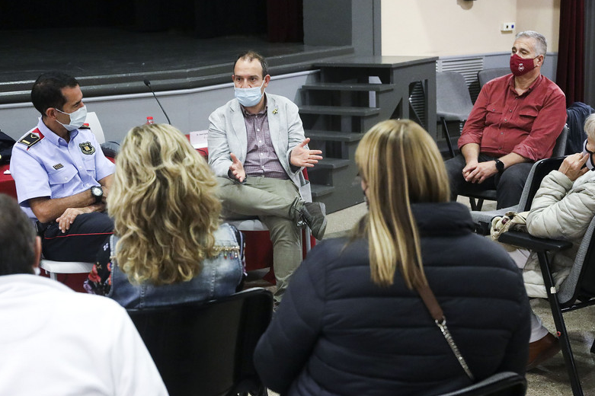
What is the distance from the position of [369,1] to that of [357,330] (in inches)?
210

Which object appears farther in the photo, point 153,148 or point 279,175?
point 279,175

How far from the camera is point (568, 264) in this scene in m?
2.46

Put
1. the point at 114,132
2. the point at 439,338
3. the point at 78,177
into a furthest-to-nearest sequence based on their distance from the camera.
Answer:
the point at 114,132 > the point at 78,177 > the point at 439,338

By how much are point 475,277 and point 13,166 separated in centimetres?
212

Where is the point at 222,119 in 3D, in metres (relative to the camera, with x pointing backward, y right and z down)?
(-3.46, -0.38, -0.39)

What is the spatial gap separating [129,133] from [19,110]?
8.82 ft

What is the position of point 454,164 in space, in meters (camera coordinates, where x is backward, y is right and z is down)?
(-3.72, 0.84, -0.18)

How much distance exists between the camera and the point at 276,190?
130 inches

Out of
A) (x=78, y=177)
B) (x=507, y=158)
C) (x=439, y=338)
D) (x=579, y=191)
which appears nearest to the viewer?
(x=439, y=338)

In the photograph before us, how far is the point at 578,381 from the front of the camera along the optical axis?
2.35 meters

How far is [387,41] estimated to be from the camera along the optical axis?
6.31 meters

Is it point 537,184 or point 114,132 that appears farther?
point 114,132

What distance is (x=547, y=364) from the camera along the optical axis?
271 cm

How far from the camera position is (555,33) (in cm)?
722

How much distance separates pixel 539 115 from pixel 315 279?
106 inches

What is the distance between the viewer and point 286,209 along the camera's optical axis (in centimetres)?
317

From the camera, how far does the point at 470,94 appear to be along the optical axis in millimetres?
6964

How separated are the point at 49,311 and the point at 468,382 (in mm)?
790

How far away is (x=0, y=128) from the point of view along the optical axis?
420 centimetres

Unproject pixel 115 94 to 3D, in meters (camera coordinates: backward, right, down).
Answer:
(-4.53, -1.20, -0.68)

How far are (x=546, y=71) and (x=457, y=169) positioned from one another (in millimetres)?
4204

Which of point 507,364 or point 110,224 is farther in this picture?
point 110,224
